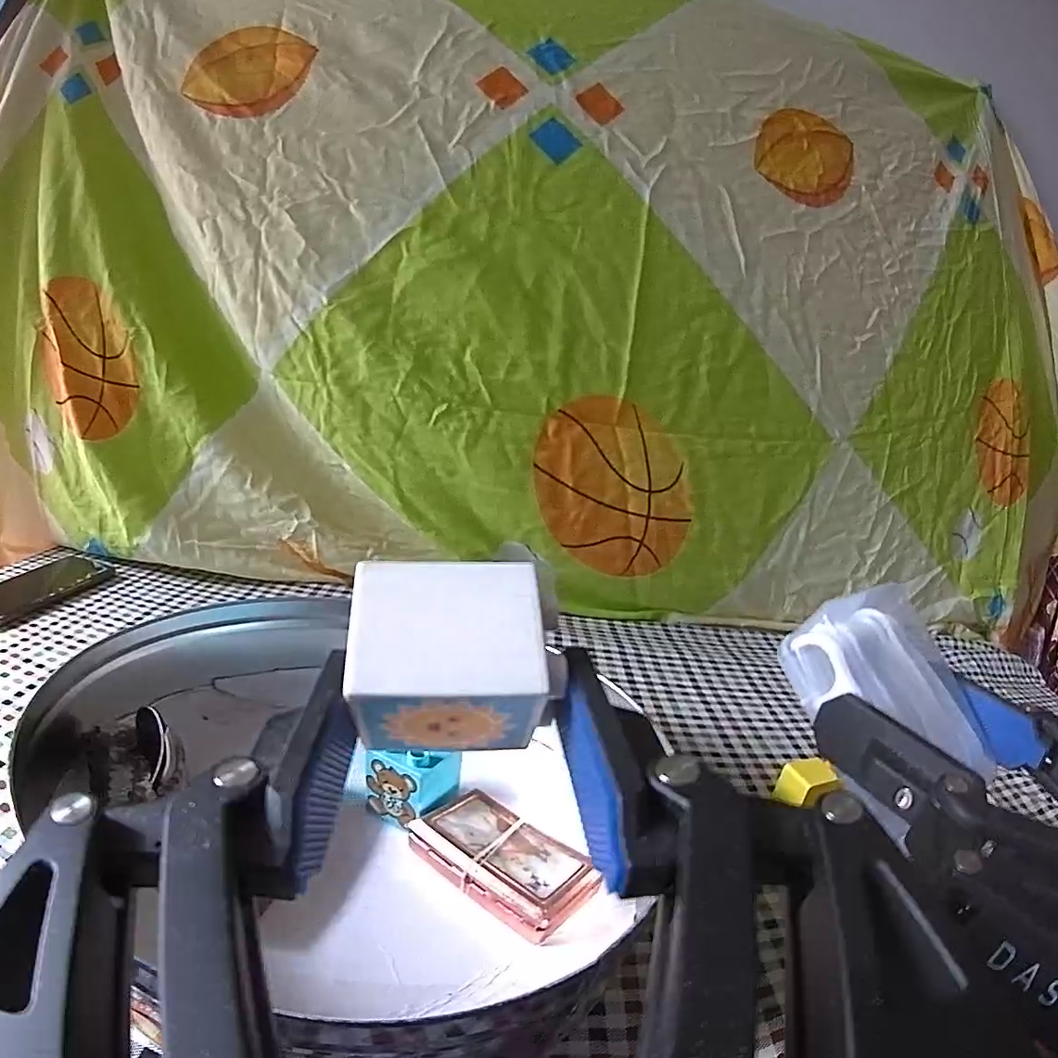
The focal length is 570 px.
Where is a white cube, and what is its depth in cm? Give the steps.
Position in the image: (444, 667)
Edge pixels: (347, 656), (544, 656)
Apparent span = 544 - 347 = 197 px
Actual span ≈ 3.7 cm
Depth = focal length * actual span / apparent span = 570 * 3.7 / 197 = 10.7 cm
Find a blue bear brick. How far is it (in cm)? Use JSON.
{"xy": [408, 784], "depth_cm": 21.8}
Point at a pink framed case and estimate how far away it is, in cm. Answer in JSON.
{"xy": [511, 868], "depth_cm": 18.8}
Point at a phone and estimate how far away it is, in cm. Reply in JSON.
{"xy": [11, 600], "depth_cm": 36.5}
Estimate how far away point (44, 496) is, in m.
0.49
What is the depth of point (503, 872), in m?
0.19
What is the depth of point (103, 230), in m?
0.42
